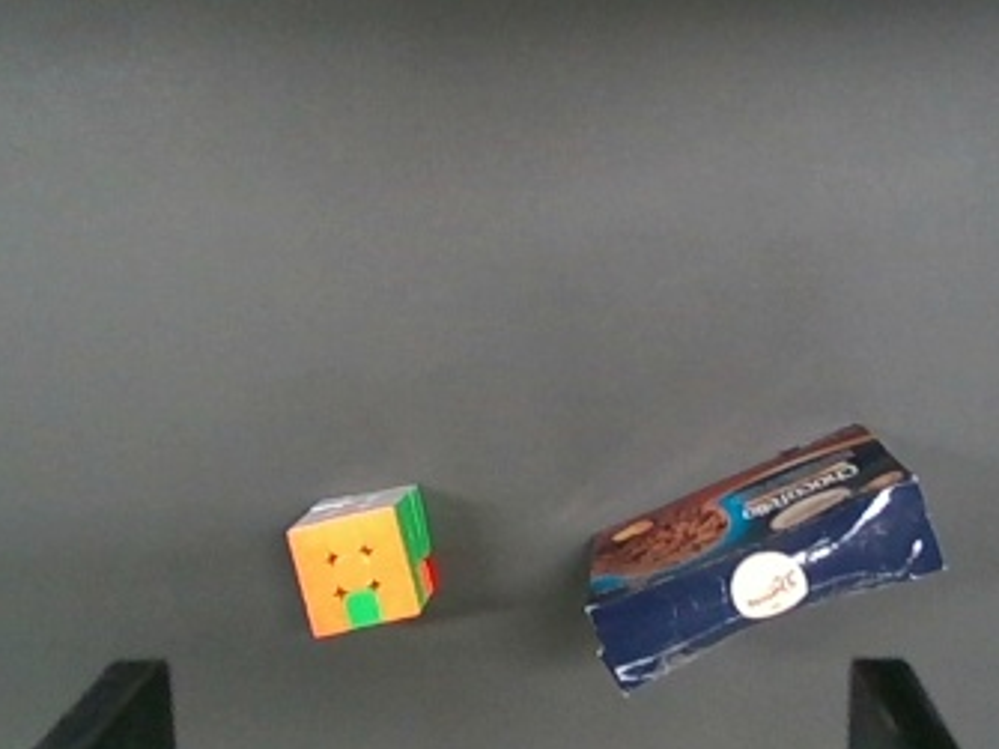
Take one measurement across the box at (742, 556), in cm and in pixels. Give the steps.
Actual size ≈ 15.6 cm
Edge pixels: (591, 615), (920, 488)
Size in the image = √((920 − 591)² + (615 − 488)²) = 353 px
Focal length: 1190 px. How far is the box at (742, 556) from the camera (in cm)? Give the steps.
Distance = focal length × actual size / size in the image = 1190 × 15.6 / 353 = 52.6 cm
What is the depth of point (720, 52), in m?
0.62
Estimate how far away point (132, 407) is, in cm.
64.0
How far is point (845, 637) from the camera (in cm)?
64.4
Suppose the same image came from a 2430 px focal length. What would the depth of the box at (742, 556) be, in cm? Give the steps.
Distance = focal length × actual size / size in the image = 2430 × 15.6 / 353 = 107.4 cm
